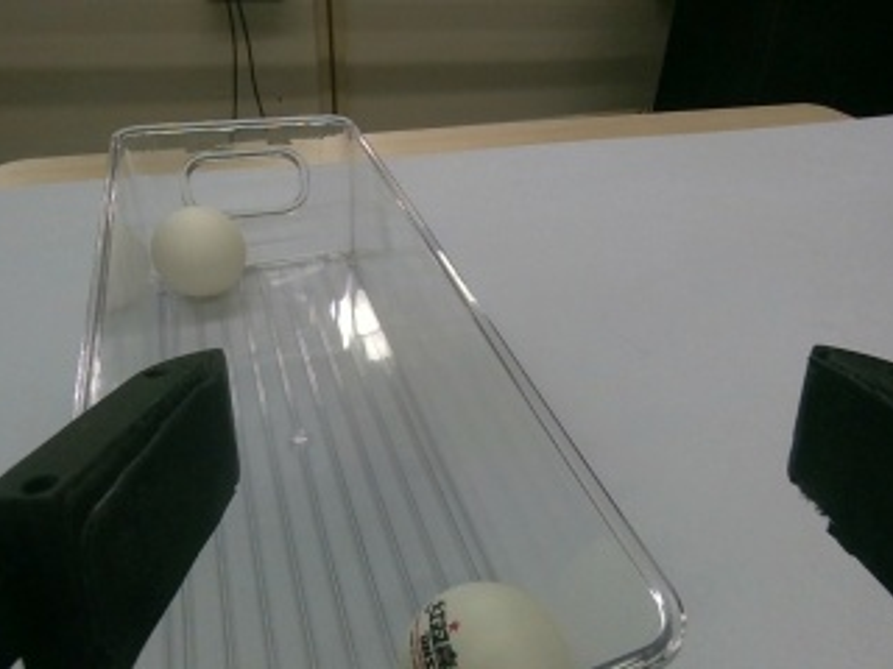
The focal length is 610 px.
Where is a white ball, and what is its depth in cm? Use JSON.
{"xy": [199, 246], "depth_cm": 26.1}
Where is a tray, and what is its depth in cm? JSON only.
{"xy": [419, 489], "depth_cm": 20.7}
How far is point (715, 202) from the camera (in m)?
0.402
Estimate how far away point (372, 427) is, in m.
0.227
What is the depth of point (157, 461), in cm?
6.9
